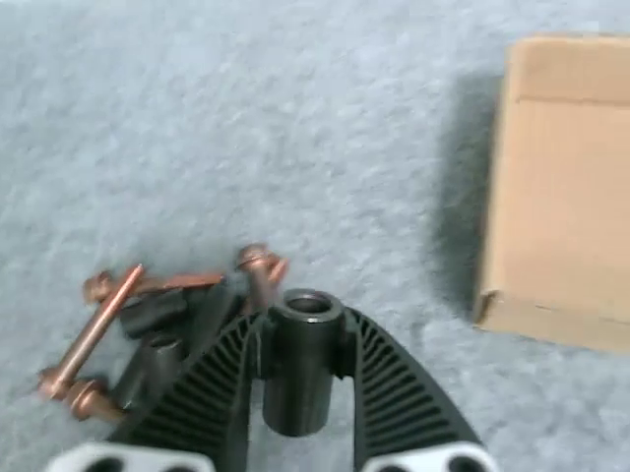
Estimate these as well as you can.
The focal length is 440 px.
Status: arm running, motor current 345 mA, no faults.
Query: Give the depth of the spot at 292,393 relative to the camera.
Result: It's roughly 5.0 inches from the lens.
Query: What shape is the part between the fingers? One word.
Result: Cylinder
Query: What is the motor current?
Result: The motor current is 345 mA.
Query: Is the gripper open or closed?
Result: Closed on an object
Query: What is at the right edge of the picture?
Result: It is a brown cardboard box.
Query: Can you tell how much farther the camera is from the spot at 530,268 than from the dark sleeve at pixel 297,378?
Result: I'd say 3.5 inches.
